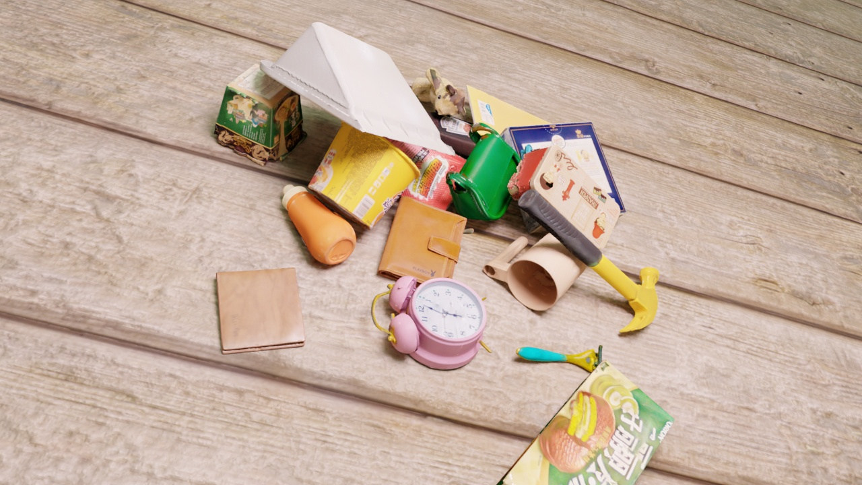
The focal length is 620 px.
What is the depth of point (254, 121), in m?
0.90
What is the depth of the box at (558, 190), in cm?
95.3
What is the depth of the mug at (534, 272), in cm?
92.2
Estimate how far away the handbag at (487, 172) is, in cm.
96.5
